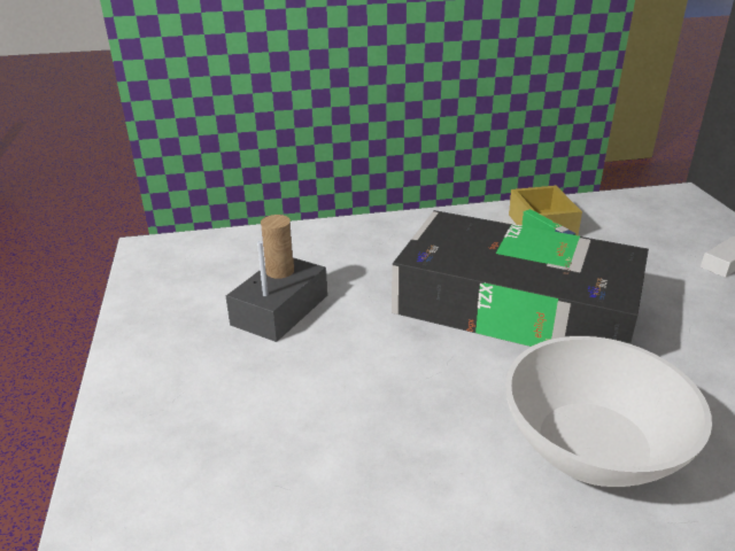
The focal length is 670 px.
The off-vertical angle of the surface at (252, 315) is 0 deg.
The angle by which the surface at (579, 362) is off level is 61 deg.
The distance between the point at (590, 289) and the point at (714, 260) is 24.9 centimetres.
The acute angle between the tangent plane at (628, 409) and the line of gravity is 41 deg.
